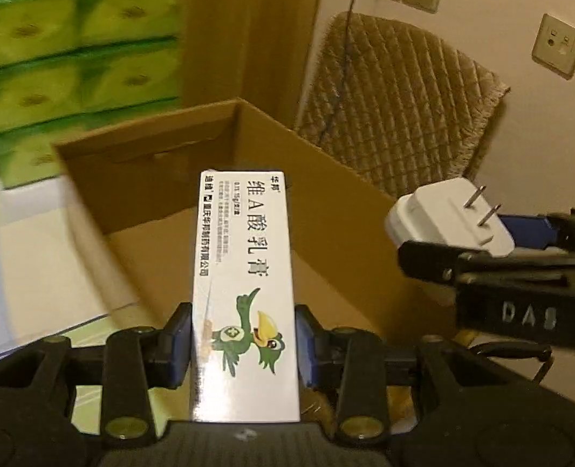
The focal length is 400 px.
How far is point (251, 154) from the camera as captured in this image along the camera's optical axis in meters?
0.449

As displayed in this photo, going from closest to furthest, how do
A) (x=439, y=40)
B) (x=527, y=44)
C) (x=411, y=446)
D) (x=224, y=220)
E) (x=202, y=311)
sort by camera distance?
1. (x=411, y=446)
2. (x=202, y=311)
3. (x=224, y=220)
4. (x=527, y=44)
5. (x=439, y=40)

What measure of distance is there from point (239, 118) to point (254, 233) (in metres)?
0.308

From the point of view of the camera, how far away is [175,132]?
1.283 feet

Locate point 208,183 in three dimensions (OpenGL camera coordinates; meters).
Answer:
(-0.034, 0.022, -0.173)

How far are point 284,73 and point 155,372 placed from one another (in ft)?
3.102

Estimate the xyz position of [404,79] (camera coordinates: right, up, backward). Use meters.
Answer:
(0.234, 0.295, -0.722)

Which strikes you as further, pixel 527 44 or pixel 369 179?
pixel 369 179

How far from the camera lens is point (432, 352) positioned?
0.091 m

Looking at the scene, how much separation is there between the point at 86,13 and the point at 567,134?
2.505 ft

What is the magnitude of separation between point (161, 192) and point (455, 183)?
1.046 feet

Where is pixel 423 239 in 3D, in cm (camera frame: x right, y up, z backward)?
(6.9, -0.4, -19.7)

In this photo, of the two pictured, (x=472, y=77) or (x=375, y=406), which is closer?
(x=375, y=406)

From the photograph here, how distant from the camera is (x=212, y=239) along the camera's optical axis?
0.158 m

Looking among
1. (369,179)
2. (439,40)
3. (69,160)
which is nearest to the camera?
(69,160)

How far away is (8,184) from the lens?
1.406 ft

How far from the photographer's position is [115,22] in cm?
39.5

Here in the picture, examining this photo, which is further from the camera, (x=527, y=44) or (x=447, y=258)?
(x=527, y=44)

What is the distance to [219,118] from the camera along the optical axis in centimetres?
41.9

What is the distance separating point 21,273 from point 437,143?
69.1 centimetres

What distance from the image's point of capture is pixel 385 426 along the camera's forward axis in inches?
2.53

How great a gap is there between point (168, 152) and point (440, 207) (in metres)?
0.295

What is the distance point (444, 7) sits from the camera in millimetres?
654
